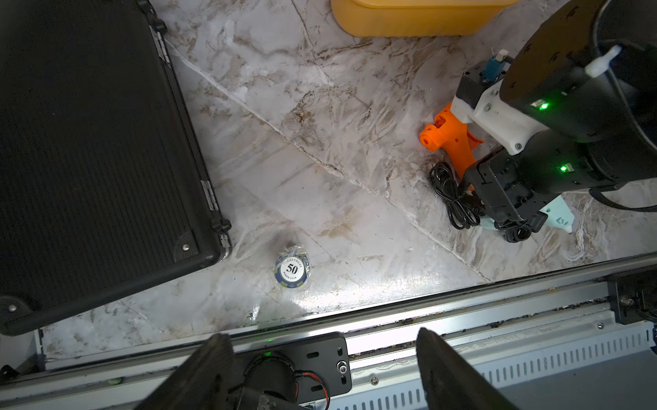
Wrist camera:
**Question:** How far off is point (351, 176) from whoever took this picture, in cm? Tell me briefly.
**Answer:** 30.6 centimetres or so.

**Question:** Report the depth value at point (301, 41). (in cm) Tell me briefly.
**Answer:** About 29.9 centimetres.

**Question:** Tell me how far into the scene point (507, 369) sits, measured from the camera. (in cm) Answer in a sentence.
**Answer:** I'd say 32.8 centimetres.

